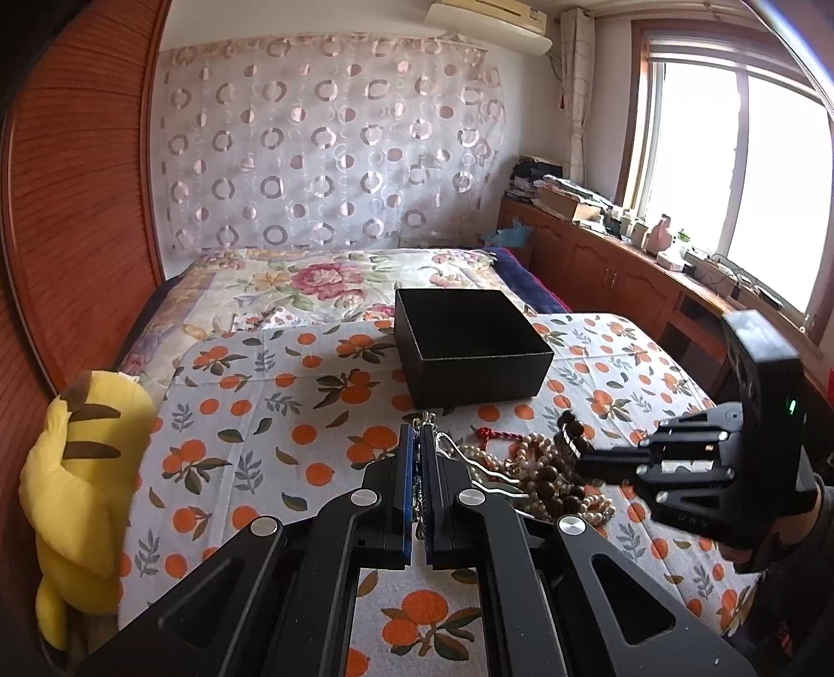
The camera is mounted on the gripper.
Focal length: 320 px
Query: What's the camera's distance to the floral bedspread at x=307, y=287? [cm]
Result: About 106 cm.
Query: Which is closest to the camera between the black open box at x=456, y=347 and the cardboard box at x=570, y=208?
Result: The black open box sits closer.
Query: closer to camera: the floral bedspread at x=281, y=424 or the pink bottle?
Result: It's the floral bedspread.
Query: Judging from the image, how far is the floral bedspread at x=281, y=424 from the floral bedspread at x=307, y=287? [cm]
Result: Close to 90 cm.
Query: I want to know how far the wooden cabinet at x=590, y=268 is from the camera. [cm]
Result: I'd estimate 149 cm.
